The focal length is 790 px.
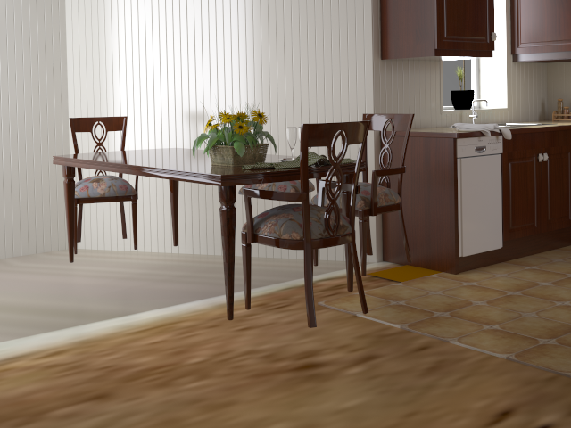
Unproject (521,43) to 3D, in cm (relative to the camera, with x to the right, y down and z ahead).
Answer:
(171, -123, 557)

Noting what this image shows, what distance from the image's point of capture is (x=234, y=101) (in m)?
5.13

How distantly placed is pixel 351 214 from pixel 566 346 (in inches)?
41.5

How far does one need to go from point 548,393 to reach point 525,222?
7.49 feet

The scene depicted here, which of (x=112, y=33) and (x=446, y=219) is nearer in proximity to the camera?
(x=446, y=219)

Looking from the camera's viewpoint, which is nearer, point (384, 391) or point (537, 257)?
point (384, 391)

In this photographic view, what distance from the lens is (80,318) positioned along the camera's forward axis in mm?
3899

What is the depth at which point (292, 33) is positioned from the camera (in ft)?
16.2

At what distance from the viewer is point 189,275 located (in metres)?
4.75

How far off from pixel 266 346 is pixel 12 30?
3115mm

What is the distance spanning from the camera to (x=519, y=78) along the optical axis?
574 centimetres

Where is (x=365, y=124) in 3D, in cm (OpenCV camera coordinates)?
(30, -34, 298)

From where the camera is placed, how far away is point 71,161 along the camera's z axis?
3926mm

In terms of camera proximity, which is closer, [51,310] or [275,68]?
[51,310]

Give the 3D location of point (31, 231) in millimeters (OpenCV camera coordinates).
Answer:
(-1741, 113, 5507)

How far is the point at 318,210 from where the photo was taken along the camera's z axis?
3.07m

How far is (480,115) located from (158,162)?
2.81 m

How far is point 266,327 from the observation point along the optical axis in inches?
144

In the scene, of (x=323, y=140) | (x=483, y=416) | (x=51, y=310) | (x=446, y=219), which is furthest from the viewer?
(x=446, y=219)

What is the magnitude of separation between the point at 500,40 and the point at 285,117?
1.81 metres

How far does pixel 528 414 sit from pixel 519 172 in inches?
97.7

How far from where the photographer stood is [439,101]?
17.1ft

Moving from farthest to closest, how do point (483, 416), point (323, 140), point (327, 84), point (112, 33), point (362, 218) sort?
point (112, 33), point (327, 84), point (362, 218), point (323, 140), point (483, 416)
